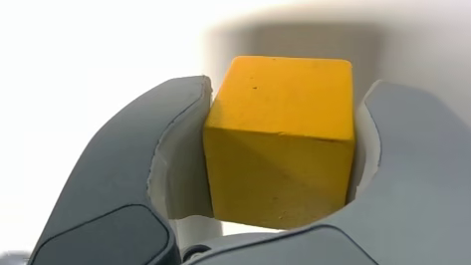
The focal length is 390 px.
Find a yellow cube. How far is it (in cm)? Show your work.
Position in the image: (280, 141)
Endpoints: (203, 142), (354, 142)
Apparent size = 354 − 203 = 151 px
Actual size ≈ 3.9 cm
Distance from the camera = focal length × actual size / apparent size = 390 × 3.9 / 151 = 10.1 cm
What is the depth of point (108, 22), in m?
0.191
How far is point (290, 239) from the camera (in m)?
0.061
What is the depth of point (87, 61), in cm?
20.8
